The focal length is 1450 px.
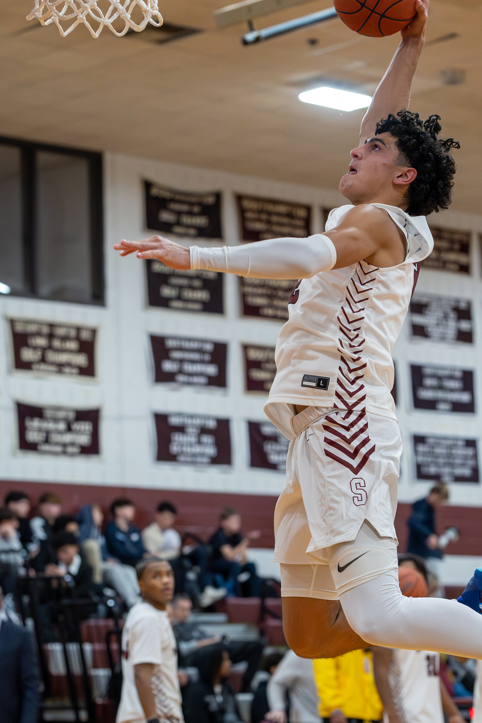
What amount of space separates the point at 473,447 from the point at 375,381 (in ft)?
48.2

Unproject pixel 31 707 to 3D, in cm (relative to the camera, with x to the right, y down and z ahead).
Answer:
(-137, 226, 953)

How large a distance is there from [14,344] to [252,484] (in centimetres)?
339

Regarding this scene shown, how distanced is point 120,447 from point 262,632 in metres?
3.08

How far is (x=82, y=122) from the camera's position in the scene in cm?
1563

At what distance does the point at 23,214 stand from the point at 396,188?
38.0 ft

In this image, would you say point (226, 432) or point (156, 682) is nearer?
point (156, 682)

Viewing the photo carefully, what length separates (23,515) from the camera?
14.7 metres

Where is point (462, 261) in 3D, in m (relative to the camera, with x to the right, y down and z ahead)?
(2.98, -1.35, 19.42)

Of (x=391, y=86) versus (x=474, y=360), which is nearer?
(x=391, y=86)

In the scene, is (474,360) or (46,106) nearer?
(46,106)

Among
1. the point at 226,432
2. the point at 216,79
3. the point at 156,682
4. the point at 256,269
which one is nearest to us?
the point at 256,269

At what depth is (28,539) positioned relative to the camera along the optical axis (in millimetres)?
14201

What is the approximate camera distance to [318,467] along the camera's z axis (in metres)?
4.53

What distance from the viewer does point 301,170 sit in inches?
692

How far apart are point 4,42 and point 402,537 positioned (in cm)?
829

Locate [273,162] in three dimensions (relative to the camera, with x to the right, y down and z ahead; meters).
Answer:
(0.39, -2.37, 17.24)

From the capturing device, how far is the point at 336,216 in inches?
188

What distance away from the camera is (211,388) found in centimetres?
1720

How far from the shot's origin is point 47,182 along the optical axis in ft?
53.5

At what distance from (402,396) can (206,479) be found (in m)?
3.15

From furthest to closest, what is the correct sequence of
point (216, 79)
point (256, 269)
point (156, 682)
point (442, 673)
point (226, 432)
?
point (226, 432)
point (216, 79)
point (442, 673)
point (156, 682)
point (256, 269)

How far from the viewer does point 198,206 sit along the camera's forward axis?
17410 mm
